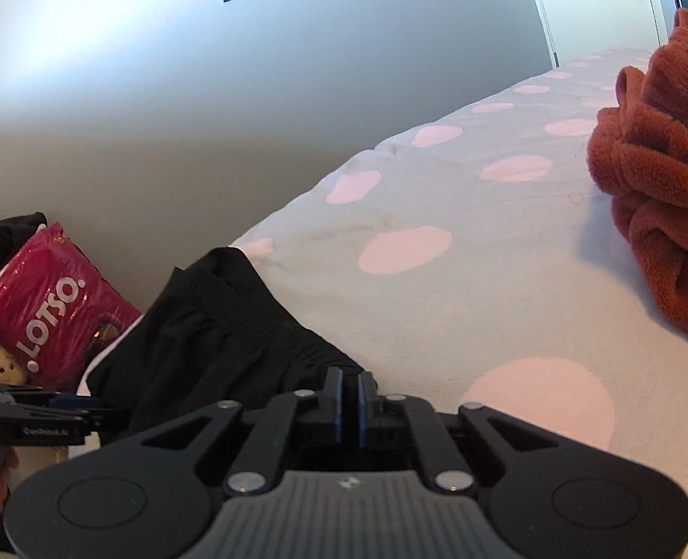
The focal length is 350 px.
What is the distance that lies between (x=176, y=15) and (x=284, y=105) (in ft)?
1.747

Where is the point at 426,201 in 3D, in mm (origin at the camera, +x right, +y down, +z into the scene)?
(75, -72, 314)

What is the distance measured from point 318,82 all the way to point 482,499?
134.5cm

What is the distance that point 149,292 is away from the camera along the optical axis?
3.782 ft

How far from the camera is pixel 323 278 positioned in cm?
28.3

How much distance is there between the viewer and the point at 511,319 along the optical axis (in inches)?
7.06

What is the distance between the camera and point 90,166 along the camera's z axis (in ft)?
2.941

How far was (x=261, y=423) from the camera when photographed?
0.077 metres

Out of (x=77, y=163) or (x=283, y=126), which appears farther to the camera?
(x=283, y=126)

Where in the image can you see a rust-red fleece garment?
[664, 189]

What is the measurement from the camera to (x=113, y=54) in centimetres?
78.7

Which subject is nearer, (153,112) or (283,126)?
(153,112)

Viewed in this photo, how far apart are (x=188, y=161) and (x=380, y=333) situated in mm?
1092

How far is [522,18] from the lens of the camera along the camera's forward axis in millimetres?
1449

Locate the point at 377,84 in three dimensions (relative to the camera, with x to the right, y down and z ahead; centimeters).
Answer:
(12.8, -78.0, 125.8)

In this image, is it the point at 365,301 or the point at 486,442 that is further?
the point at 365,301

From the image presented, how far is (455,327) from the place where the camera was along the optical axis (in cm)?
19.3

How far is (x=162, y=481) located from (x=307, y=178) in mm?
1321
